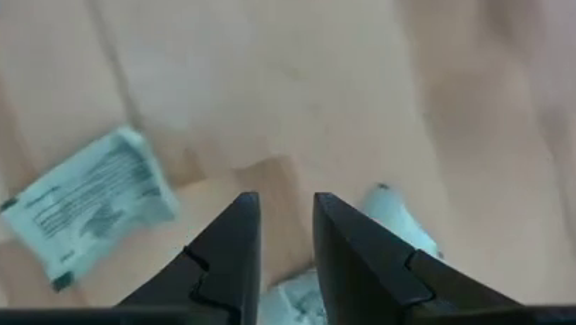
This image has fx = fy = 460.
Not the pixel distance, the real one: how far is pixel 315,55 from pixel 58,91?
7.8 centimeters

Please determine how far apart pixel 108,222 and pixel 126,137 are.
2.6 centimeters

At what distance from the camera does pixel 126,137 appear?
13.3 centimeters

How far back is pixel 43,17 relative to pixel 400,267, as seen by the camera?
5.7 centimeters

Determine the distance from pixel 43,17 to pixel 34,168.
4.6 centimeters

I want to know how far pixel 58,91 is from the camera.
13.2 centimeters

